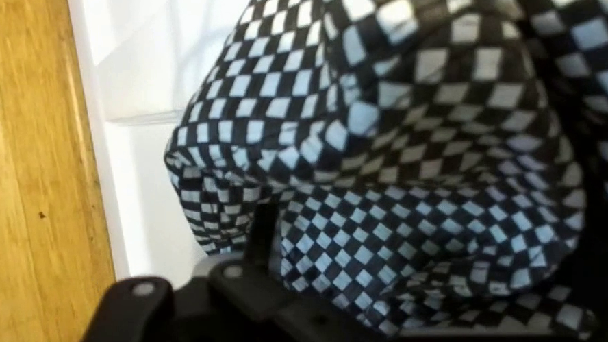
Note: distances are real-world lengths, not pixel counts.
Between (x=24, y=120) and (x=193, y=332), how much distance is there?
1149mm

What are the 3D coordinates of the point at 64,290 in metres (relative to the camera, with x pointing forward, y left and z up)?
(1.154, 0.537, -0.269)

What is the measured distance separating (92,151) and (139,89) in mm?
539

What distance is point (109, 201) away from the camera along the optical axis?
109.6 centimetres

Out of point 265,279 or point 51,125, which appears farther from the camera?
point 51,125

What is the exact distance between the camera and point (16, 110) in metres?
1.092

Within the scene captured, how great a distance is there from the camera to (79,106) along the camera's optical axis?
3.781 ft

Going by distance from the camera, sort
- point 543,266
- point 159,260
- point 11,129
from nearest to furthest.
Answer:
1. point 543,266
2. point 159,260
3. point 11,129

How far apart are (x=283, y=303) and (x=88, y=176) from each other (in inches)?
46.21

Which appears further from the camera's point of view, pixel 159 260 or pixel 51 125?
pixel 51 125

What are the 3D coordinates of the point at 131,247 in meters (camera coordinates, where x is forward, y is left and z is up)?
(0.987, 0.333, -0.147)

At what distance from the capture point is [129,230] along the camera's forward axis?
99.0 centimetres

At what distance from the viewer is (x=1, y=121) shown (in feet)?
3.537

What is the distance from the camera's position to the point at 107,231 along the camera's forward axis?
1182mm

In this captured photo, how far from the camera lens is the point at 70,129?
45.02 inches

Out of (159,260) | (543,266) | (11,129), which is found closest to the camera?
(543,266)

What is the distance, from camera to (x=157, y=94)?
0.635 m

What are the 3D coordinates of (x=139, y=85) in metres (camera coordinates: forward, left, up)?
(0.699, 0.225, 0.118)

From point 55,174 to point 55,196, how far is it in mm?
49

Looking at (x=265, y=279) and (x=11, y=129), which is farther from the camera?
(x=11, y=129)

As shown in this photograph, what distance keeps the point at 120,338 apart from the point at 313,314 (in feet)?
0.117

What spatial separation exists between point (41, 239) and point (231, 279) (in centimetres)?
116.1

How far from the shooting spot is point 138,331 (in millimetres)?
96
